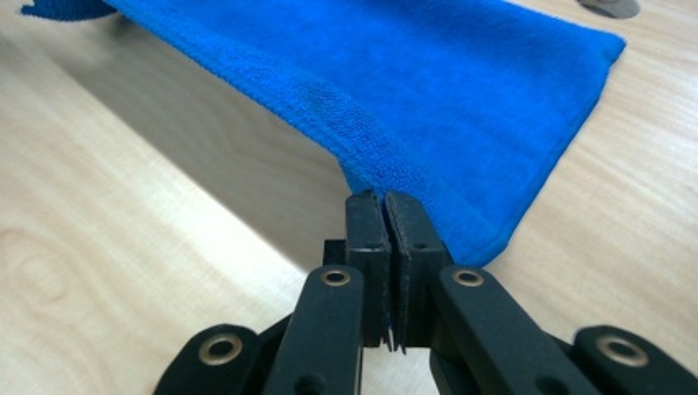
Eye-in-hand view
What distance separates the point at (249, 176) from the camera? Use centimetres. 17.3 cm
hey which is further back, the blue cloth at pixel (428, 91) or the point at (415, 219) The blue cloth at pixel (428, 91)
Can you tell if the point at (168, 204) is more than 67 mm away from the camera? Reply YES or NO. YES
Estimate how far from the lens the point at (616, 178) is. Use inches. 7.2 in
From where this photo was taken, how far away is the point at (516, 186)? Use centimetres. 17.5 cm
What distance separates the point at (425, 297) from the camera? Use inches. 3.0 in
